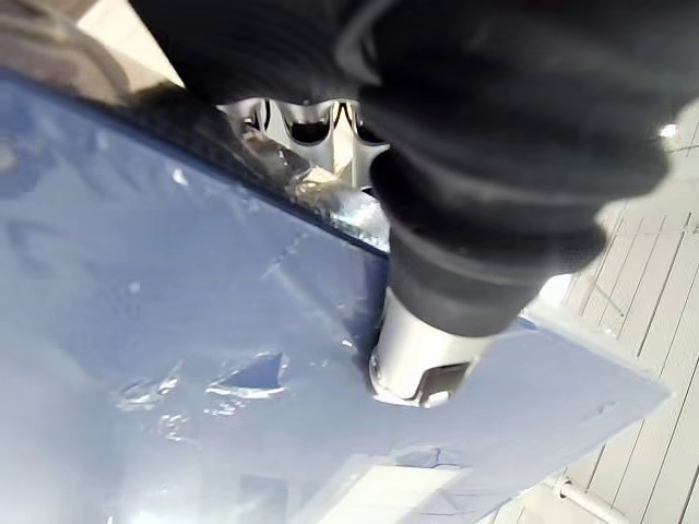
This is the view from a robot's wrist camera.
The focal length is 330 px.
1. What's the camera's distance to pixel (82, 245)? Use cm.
7.8 centimeters.
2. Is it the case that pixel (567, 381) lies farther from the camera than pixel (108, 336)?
Yes.
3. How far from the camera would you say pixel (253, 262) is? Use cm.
8.6 centimeters.
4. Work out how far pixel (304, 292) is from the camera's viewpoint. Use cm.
9.3 centimeters.
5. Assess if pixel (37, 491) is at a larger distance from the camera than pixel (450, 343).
Yes.
